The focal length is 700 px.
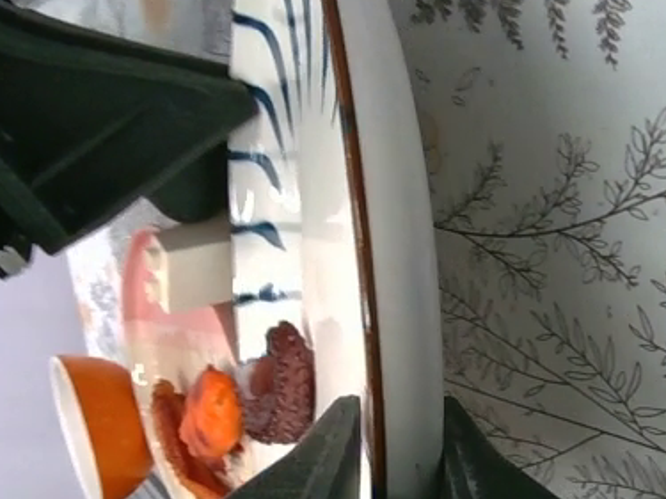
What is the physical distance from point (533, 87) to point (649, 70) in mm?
29

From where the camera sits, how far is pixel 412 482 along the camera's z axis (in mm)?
102

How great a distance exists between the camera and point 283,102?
22.6cm

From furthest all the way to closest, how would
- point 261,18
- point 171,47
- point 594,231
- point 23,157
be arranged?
point 171,47 → point 23,157 → point 261,18 → point 594,231

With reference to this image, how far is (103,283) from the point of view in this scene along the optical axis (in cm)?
58.1

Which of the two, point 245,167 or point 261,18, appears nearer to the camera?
point 261,18

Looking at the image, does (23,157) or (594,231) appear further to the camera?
(23,157)

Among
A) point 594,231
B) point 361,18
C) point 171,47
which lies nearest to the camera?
point 361,18

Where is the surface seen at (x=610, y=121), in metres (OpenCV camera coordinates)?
(0.055, -0.025, 0.137)

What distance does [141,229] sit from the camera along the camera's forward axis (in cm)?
42.3

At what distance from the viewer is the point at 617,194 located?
0.138 metres

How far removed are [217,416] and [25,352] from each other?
19.58 inches

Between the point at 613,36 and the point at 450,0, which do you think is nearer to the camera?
the point at 613,36

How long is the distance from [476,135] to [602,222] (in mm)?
42

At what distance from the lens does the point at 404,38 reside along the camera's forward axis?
19.0 centimetres

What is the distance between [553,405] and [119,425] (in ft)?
1.212

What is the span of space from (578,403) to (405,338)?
0.074 meters

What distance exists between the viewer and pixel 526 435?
0.567 ft

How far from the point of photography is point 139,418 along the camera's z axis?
1.568 ft

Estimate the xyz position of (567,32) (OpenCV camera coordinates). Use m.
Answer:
(0.048, -0.044, 0.143)

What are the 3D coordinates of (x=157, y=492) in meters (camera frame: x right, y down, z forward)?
(-0.152, 0.211, 0.601)

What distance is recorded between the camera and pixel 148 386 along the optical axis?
1.540 ft

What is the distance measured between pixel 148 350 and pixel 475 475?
394 millimetres
